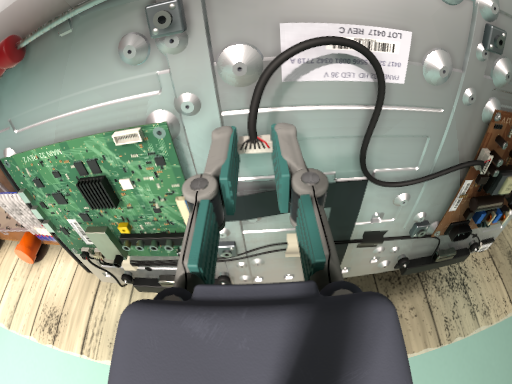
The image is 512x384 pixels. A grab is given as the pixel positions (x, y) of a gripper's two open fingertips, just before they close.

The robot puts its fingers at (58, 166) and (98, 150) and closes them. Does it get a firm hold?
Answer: No

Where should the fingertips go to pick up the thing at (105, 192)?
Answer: [[72, 196], [130, 185]]

